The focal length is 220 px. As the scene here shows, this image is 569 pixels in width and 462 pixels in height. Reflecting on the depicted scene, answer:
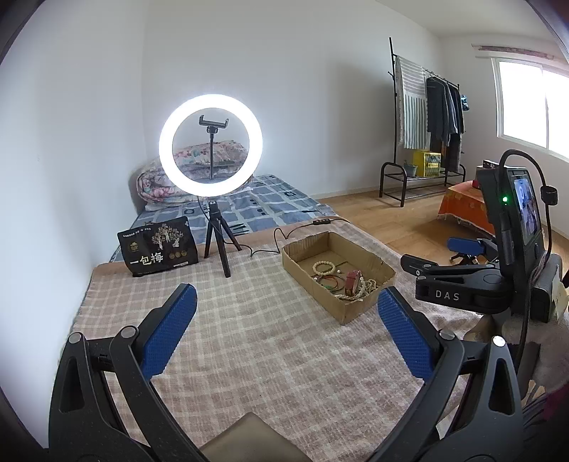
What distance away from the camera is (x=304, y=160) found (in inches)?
75.67

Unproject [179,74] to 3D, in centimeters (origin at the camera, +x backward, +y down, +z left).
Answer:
(-125.7, -116.2, 82.4)

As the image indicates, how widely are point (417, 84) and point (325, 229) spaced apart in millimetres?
2001

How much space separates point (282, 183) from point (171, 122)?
1139 mm

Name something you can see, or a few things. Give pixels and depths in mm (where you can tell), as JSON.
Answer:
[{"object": "tripod", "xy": [210, 145]}, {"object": "red watch strap", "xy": [352, 282], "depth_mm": 431}, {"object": "cream bead bracelet", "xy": [323, 266]}, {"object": "black snack bag", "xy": [156, 248], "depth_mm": 560}, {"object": "shallow cardboard box", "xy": [350, 312], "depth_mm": 383}]

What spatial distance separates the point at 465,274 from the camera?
129mm

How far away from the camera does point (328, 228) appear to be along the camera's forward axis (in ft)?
2.600

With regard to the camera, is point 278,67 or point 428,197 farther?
point 428,197

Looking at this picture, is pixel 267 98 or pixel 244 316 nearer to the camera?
pixel 244 316

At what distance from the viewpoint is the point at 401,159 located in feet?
6.667

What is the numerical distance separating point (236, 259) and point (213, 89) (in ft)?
4.795

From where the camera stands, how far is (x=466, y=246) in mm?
195

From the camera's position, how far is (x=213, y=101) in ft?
1.409

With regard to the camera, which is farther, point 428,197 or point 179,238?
point 428,197

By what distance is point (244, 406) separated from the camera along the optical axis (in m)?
0.245

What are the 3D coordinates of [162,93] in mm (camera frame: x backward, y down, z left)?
(-1272, -1010, 946)

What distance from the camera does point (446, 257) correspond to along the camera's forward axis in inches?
41.87

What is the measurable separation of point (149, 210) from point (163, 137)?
89.5 centimetres
